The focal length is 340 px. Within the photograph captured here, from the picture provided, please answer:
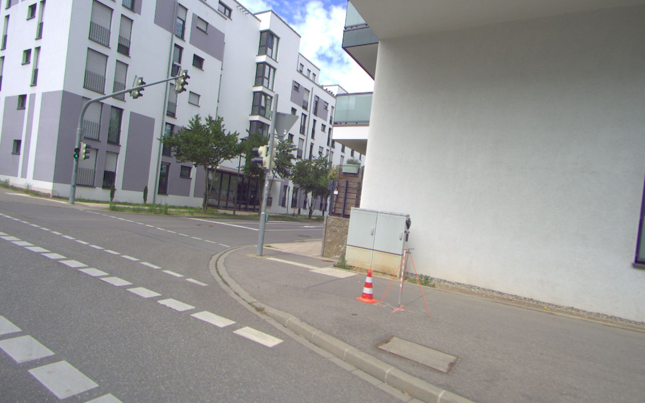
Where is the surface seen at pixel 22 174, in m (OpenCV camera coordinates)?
(-19.10, -1.63, 21.91)

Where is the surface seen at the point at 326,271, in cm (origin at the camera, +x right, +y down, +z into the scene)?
(11, 157, 802)

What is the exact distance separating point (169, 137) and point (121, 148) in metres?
4.07

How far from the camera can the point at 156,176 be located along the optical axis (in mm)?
25309

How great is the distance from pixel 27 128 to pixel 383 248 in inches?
980

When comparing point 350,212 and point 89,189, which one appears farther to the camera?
point 89,189

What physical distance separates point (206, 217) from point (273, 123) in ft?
46.1

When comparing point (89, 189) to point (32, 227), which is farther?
point (89, 189)

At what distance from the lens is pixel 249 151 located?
2722 cm

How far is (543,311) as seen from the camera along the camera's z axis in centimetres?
634

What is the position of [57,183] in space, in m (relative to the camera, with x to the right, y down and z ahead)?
(-15.44, -1.04, 20.03)

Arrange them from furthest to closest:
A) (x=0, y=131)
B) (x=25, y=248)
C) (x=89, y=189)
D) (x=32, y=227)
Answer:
(x=0, y=131) > (x=89, y=189) > (x=32, y=227) > (x=25, y=248)

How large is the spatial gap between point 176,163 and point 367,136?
20641mm

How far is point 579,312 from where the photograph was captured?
7.21m

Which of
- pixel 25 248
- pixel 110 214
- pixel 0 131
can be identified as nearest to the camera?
pixel 25 248

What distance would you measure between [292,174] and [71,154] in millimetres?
18242

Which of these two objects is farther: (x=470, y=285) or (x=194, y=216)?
(x=194, y=216)

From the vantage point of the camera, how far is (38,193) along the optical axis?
63.4 ft

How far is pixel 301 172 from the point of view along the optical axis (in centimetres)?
3280

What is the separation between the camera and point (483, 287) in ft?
27.2

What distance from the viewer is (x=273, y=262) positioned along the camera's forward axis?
8.42 meters

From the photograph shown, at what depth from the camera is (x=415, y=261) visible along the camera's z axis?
9.14 metres

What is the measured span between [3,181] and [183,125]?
1225 centimetres
